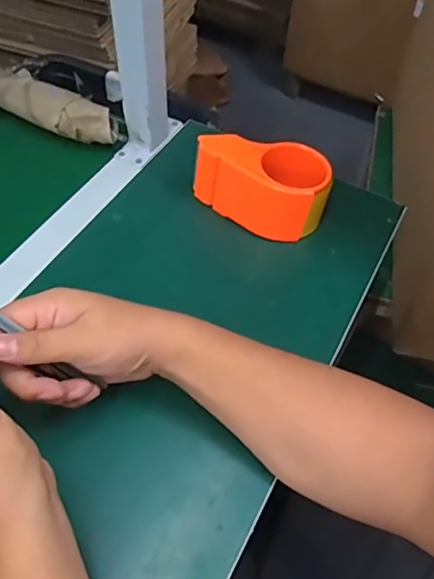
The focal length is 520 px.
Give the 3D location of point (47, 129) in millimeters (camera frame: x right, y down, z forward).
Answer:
(-212, -201, 643)

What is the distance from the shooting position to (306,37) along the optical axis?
180.3cm

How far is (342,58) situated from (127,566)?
70.33 inches

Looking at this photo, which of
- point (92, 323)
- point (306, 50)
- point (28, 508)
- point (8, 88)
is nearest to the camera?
point (28, 508)

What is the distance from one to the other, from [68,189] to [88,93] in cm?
46.0

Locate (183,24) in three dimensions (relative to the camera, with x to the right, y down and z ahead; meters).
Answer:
(-0.105, -0.820, 1.593)

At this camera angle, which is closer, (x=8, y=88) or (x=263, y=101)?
(x=8, y=88)

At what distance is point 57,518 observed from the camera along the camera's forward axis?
0.321 metres

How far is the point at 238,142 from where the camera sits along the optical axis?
545 millimetres

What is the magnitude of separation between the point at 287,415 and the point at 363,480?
7.0 cm

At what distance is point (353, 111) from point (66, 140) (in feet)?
4.959

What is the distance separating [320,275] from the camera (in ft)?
1.822

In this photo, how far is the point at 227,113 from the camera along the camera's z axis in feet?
7.485

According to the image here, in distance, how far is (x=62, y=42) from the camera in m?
1.212

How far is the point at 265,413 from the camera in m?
0.390

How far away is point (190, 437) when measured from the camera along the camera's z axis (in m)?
0.443

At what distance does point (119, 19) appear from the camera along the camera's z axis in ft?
1.700

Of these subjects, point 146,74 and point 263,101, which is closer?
point 146,74

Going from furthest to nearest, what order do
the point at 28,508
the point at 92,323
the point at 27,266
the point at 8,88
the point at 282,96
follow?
the point at 282,96 > the point at 8,88 > the point at 27,266 > the point at 92,323 > the point at 28,508

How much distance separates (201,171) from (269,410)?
0.285 m

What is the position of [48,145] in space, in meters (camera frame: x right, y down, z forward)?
(-0.215, -0.184, 0.654)

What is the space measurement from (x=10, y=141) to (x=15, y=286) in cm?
22.7

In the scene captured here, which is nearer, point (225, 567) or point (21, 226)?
point (225, 567)
